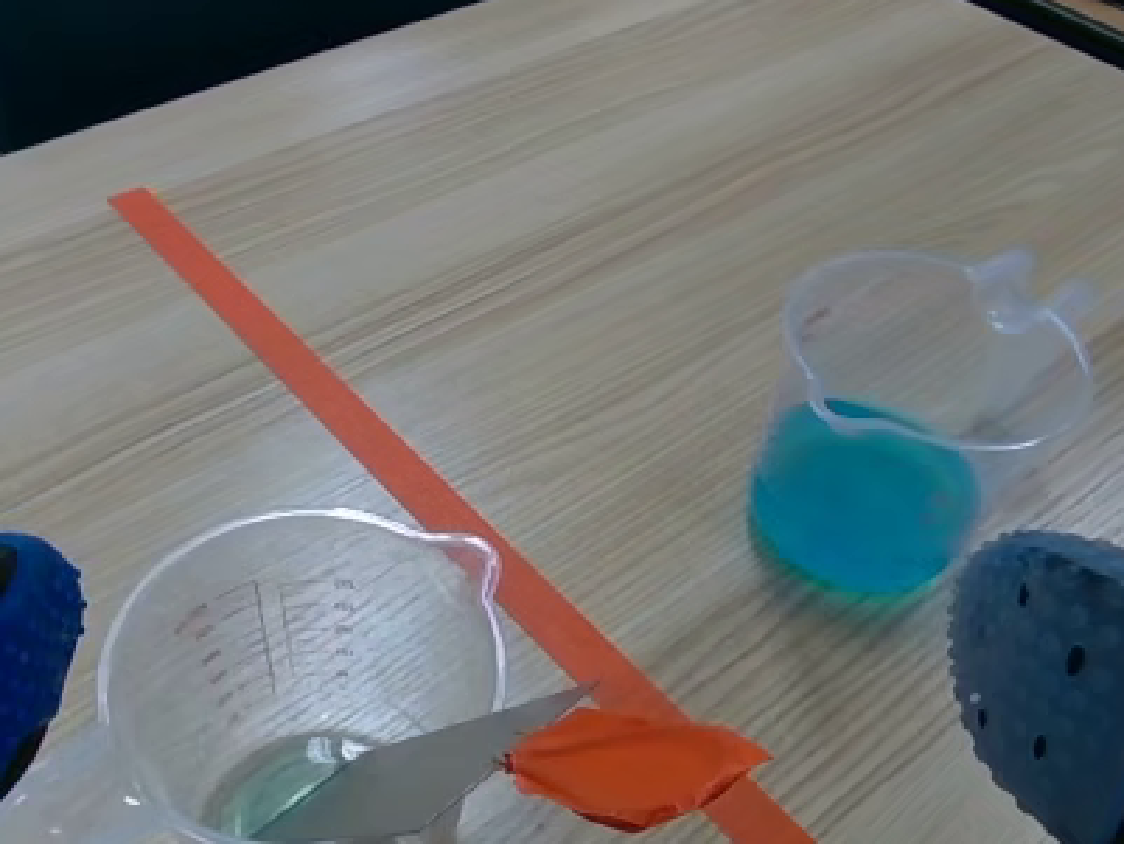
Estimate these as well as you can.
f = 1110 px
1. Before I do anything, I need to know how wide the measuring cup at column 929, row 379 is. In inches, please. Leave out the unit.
3.1
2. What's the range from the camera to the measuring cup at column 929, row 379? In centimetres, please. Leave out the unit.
38.9
